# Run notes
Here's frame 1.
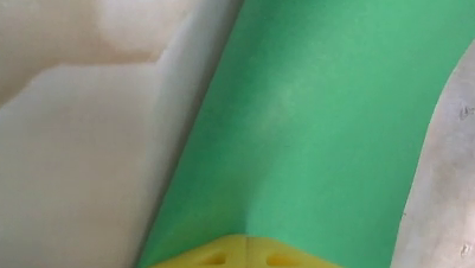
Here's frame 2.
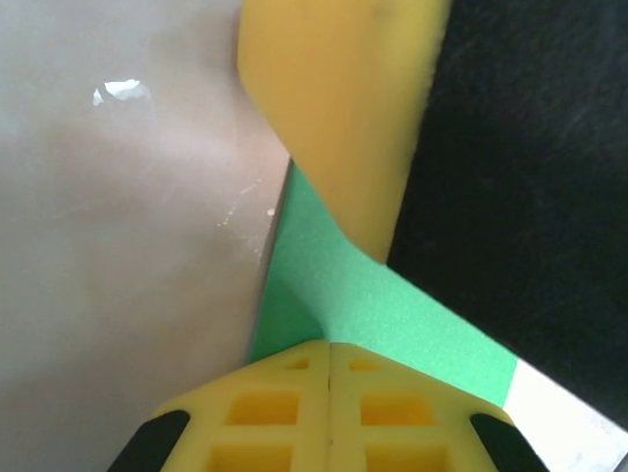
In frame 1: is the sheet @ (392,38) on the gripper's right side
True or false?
True
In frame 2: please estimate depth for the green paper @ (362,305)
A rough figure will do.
4 inches
